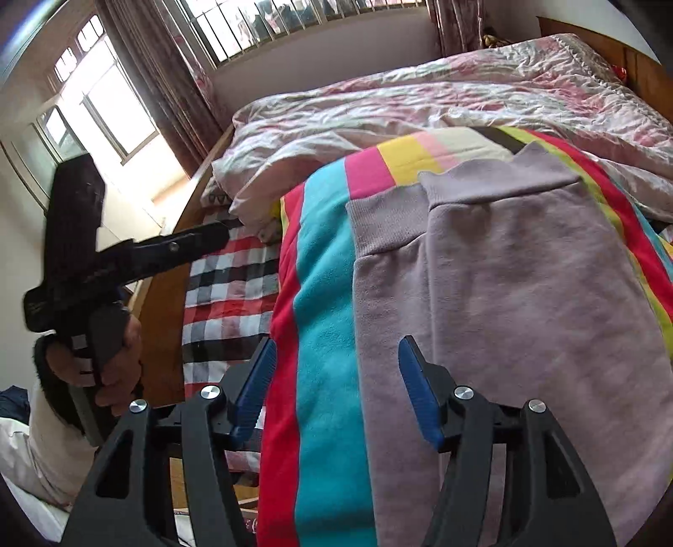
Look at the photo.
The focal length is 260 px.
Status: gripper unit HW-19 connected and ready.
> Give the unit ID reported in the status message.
HW-19
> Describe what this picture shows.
A bedroom seen from a gripper with blue-tipped black jaws, with folded mauve-grey clothing on a colourful striped surface, a bed with rumpled floral bedding behind it, and a hand holding another black gripper device on the left.
> What is the distance between the camera and the pants at (504, 269)?
Approximately 12.6 centimetres
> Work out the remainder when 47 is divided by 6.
The remainder is 5, since 6 times 7 is 42.
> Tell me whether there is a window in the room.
Yes, there is.
